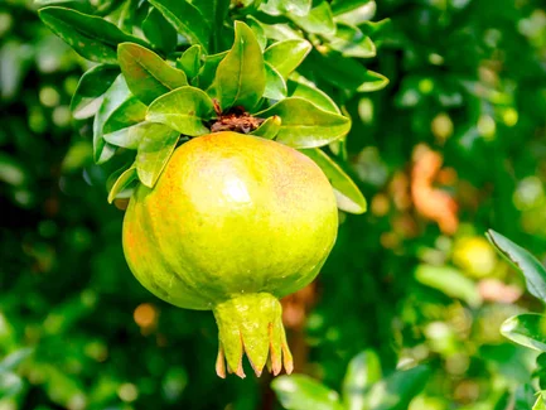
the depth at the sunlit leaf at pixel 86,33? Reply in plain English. Roughly 20.3 in.
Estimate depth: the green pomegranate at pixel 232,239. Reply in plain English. Depth: 17.9 in.
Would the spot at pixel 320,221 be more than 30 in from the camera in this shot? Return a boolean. false
